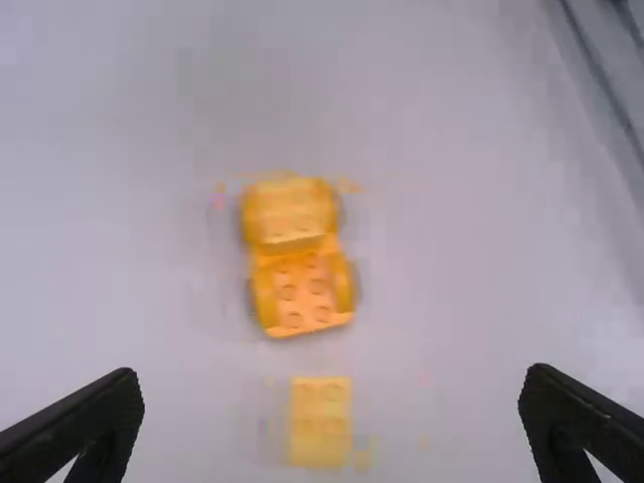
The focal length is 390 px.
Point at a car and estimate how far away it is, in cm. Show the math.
Position in the image: (303, 276)
Opposite edges: (284, 178), (311, 331)
Size in the image = √((311 - 284)² + (331 - 178)²) = 155 px
Physical size ≈ 8.7 cm
Depth = focal length · physical size / size in the image = 390 · 8.7 / 155 = 21.9 cm
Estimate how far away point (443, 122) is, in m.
0.290
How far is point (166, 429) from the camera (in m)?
0.214
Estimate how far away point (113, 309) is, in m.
0.232
